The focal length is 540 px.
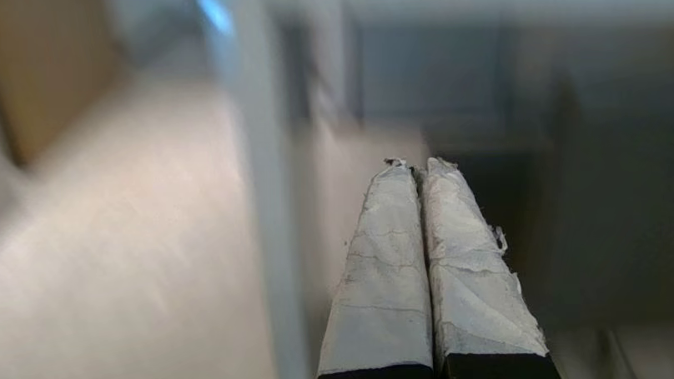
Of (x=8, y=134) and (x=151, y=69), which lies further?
(x=151, y=69)

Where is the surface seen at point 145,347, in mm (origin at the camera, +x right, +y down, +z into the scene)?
(-440, 366, 1258)

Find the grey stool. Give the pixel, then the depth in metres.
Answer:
(666, 196), 0.416 metres

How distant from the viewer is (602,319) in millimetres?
472

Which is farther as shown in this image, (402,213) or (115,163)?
(115,163)

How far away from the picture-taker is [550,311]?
0.466 metres

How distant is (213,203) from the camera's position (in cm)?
181.0

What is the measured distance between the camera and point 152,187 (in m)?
1.930

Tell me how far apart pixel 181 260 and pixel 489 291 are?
1.533m

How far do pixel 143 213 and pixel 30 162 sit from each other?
24.41 inches

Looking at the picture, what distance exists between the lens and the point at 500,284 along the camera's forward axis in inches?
3.70

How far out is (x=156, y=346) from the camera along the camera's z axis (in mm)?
1256

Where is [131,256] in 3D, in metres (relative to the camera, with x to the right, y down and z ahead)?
(-0.584, 0.193, 1.568)

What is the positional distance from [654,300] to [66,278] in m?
1.452

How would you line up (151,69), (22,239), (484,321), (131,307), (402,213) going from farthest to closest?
(151,69)
(22,239)
(131,307)
(402,213)
(484,321)

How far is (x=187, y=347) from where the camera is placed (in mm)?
1252

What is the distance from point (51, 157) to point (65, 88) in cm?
34.5

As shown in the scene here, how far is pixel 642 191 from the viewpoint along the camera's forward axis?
412mm
